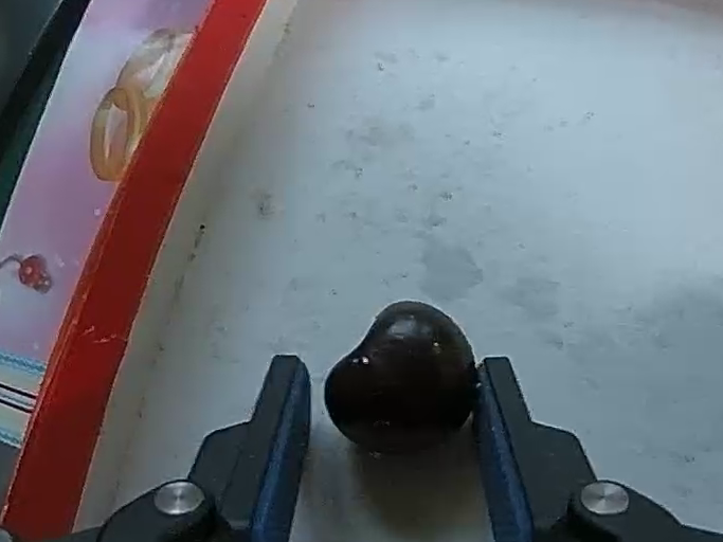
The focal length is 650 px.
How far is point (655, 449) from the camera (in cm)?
12.0
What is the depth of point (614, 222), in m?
0.145
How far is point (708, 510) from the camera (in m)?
0.112
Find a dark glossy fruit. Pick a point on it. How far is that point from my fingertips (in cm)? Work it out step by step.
Where the fingertips would meet: at (390, 375), depth ≈ 13.1 cm
Dark glossy fruit: at (400, 390), depth ≈ 11.0 cm
Forward = object depth − fingertip depth = 11.0 − 13.1 = -2.1 cm
Right of the fingertips ≈ 0.2 cm
Down from the fingertips ≈ -0.3 cm
Total distance = √(forward² + right² + down²) = √((-2.1)² + 0.2² + (-0.3)²) = 2.1 cm
